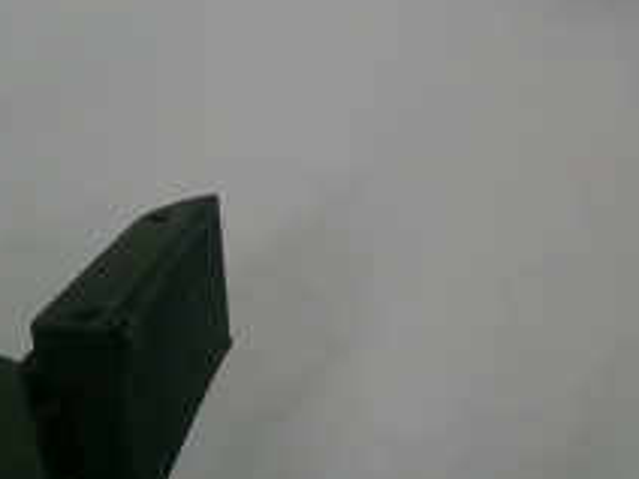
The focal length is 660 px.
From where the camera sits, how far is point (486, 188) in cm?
21.6

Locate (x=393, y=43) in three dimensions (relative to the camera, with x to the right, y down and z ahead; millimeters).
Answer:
(28, -73, 240)

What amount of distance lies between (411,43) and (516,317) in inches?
4.38

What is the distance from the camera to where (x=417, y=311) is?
18.7 cm

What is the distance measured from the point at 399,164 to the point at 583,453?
0.103 metres

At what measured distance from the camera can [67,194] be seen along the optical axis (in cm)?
18.0

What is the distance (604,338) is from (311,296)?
94 mm

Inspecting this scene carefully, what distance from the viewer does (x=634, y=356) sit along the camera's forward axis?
19.7 centimetres

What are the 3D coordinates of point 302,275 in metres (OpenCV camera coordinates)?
(-0.004, 0.010, 0.184)

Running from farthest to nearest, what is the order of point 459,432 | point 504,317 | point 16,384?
point 504,317 → point 459,432 → point 16,384

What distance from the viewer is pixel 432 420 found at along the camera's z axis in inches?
6.78

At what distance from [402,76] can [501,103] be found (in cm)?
3.9

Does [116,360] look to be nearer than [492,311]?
Yes

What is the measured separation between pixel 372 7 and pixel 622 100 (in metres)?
0.110

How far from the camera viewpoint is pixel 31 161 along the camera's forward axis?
0.598 ft

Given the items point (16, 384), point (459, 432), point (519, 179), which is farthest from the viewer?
point (519, 179)

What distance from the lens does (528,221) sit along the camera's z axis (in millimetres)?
213

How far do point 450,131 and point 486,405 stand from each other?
0.314 ft

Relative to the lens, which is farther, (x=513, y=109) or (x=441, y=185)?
(x=513, y=109)

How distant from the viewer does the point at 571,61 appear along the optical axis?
26.1 centimetres

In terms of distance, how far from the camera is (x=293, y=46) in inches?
8.89

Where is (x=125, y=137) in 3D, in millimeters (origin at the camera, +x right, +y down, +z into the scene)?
(-55, -29, 192)
